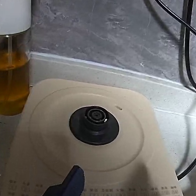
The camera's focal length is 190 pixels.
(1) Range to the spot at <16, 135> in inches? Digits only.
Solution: 6.9
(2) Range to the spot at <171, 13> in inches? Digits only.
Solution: 8.0
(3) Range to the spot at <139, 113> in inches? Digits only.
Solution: 9.5
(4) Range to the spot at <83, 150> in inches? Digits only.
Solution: 7.0
